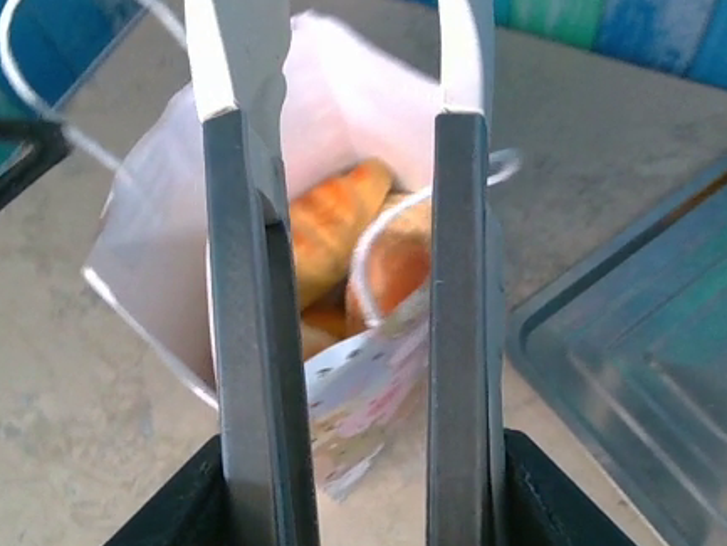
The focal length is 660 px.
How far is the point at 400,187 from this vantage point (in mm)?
483

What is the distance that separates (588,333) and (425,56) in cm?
34.1

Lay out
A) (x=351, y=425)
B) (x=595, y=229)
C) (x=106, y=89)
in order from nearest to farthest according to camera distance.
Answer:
(x=351, y=425) → (x=595, y=229) → (x=106, y=89)

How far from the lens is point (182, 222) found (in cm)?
39.5

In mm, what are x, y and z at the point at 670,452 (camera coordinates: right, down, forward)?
(225, 131, 487)

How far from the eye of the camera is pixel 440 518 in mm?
80

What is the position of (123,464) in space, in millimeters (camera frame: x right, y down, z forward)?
(-199, 158, 550)

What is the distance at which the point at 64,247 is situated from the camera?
2.155 ft

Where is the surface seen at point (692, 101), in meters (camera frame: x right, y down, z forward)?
(0.312, -0.163, 0.616)

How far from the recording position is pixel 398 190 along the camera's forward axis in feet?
1.587

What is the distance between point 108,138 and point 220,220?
69.0cm

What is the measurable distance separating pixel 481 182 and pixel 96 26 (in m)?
0.864

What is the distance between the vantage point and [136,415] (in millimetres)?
566

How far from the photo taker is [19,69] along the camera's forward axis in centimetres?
74.9

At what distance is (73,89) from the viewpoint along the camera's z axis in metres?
0.753

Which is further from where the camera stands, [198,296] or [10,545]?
[10,545]

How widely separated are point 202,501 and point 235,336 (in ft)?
0.069

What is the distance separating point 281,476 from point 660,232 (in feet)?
1.815

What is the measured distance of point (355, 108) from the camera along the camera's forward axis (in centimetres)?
42.6

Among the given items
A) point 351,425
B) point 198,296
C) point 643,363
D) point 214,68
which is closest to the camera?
point 214,68

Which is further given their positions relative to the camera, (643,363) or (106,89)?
(106,89)

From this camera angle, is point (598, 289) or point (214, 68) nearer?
point (214, 68)

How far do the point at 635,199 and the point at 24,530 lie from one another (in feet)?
1.926
